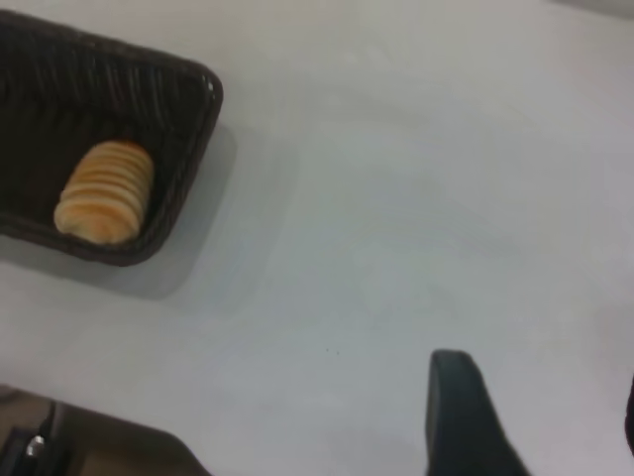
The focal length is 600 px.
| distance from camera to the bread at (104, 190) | 49 centimeters. |
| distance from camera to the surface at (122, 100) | 59 centimeters. |
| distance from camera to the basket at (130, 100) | 59 centimeters. |
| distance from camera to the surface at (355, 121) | 64 centimeters. |
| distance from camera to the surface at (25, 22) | 54 centimeters. |
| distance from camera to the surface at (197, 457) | 51 centimeters. |
